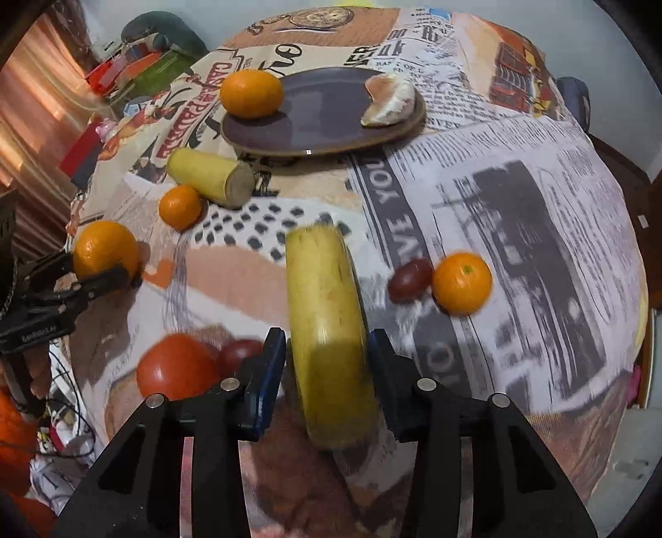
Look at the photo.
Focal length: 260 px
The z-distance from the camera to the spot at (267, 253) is 0.160 meters.
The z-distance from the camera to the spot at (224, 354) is 0.126 meters.
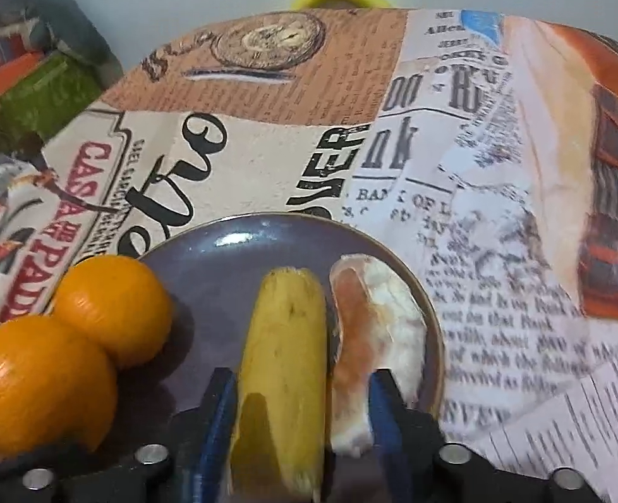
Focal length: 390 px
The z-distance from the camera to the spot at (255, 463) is 0.119 meters.
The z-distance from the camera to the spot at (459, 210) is 0.234 meters.
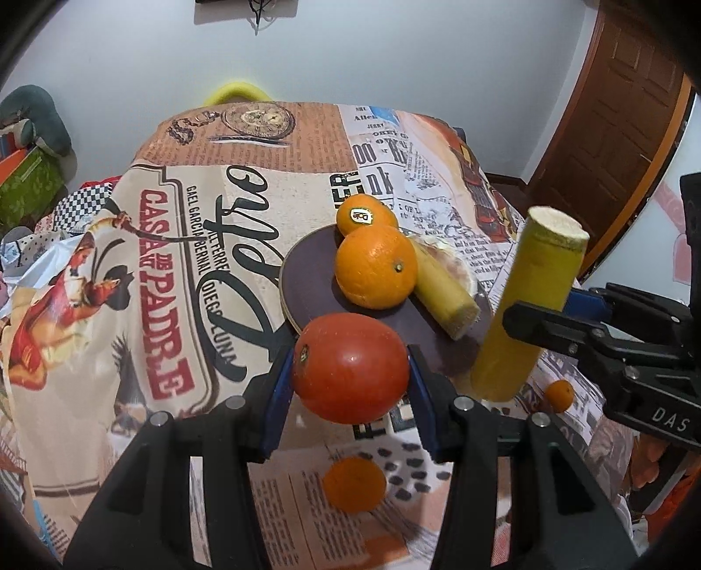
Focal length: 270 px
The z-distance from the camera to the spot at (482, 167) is 1.639 meters.
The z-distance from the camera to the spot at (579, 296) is 0.110 meters.
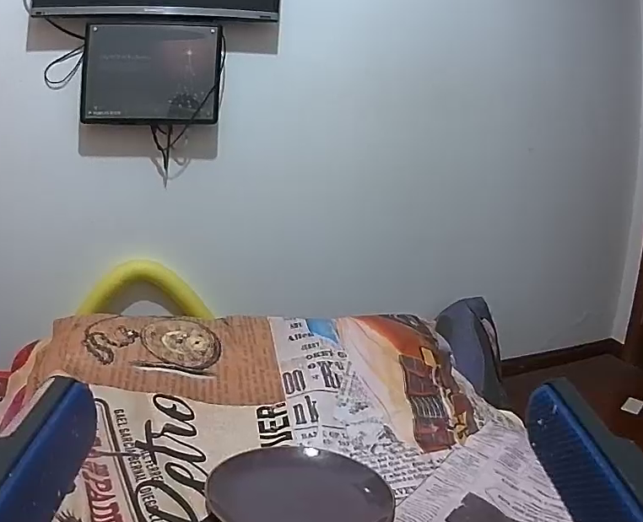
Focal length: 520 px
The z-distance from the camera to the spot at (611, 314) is 2.224 meters.
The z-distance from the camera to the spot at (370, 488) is 0.528 meters.
